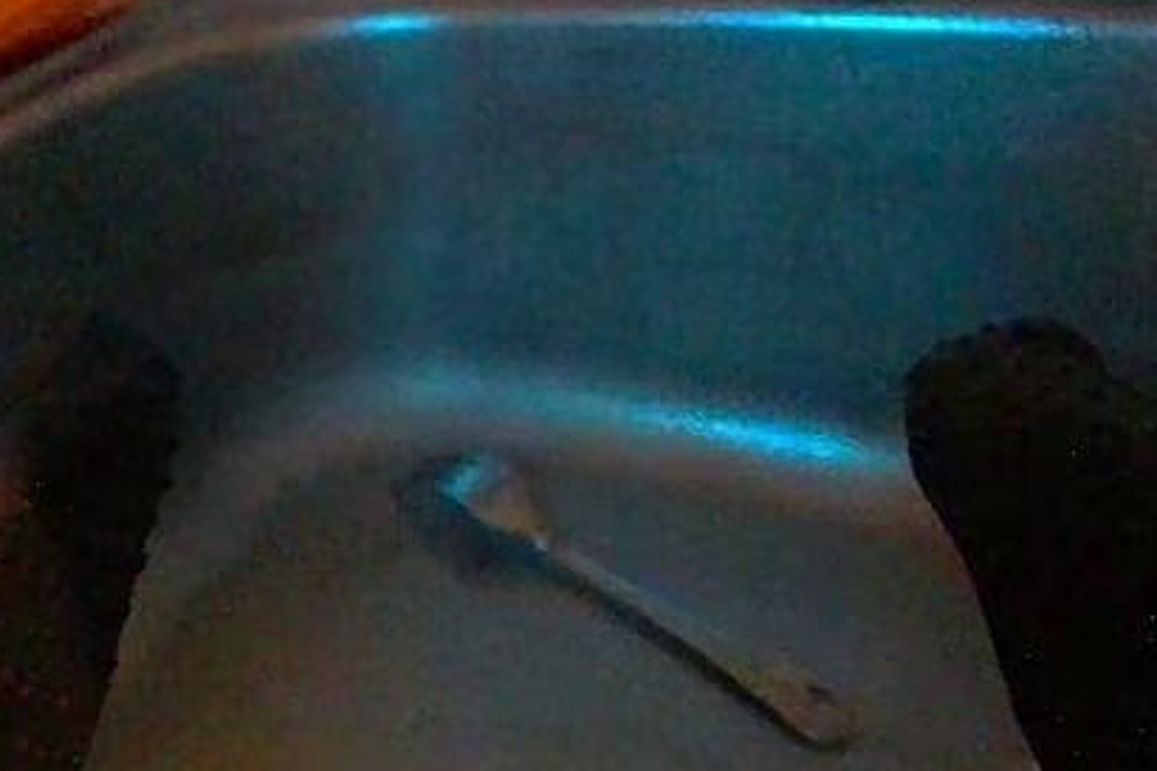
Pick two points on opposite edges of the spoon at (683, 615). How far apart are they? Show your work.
Physical size ≈ 17.1 cm
Opposite edges: (412, 474), (830, 692)
Size in the image = √((830 − 412)² + (692 − 474)²) = 471 px
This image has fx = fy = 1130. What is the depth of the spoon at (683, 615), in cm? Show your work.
Distance = focal length × physical size / size in the image = 1130 × 17.1 / 471 = 41.0 cm
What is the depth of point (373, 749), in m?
0.356
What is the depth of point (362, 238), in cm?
43.6
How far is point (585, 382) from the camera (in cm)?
43.8
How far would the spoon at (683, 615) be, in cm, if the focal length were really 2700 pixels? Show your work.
Distance = focal length × physical size / size in the image = 2700 × 17.1 / 471 = 98.0 cm
